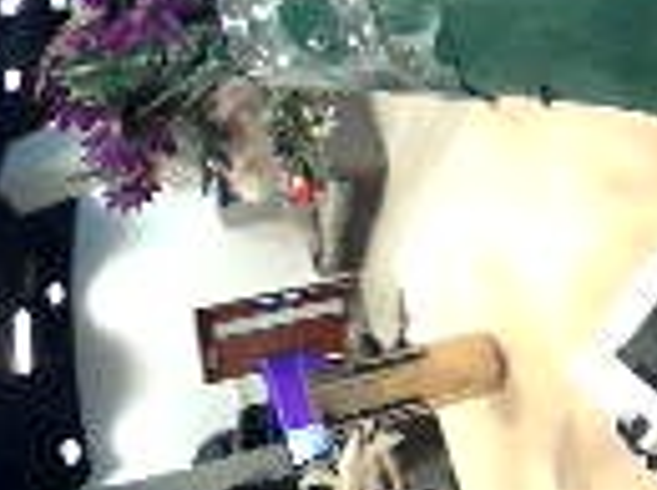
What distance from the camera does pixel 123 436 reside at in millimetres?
3739

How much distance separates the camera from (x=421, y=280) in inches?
31.80

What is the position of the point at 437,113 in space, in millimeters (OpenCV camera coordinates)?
(597, -806, 2267)

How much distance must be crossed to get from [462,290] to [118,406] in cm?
444.0

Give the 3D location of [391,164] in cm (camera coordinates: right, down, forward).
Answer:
(46.9, -64.6, 309.0)

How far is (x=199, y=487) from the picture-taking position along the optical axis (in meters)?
2.155

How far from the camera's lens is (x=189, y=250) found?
186.92 inches

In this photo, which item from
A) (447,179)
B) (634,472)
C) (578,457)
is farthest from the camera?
(447,179)

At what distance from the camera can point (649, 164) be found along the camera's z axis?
25.3cm

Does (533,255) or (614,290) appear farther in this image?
(533,255)

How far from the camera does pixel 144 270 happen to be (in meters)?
4.613

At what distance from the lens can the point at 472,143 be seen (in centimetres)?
55.3

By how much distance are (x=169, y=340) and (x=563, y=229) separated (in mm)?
4491

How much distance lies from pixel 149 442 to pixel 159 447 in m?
0.125

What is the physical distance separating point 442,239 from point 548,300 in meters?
0.299

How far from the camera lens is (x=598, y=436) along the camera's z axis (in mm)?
306

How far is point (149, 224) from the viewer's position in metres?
4.891

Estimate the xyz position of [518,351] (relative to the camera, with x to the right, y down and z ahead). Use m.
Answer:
(0.255, 0.138, 0.465)

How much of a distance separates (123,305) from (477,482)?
463.2 cm

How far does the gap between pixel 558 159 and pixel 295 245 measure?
4530mm

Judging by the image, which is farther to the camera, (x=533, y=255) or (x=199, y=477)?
(x=199, y=477)

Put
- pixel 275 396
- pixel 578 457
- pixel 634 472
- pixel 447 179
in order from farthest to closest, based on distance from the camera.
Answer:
1. pixel 275 396
2. pixel 447 179
3. pixel 578 457
4. pixel 634 472

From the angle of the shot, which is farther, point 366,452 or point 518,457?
point 518,457
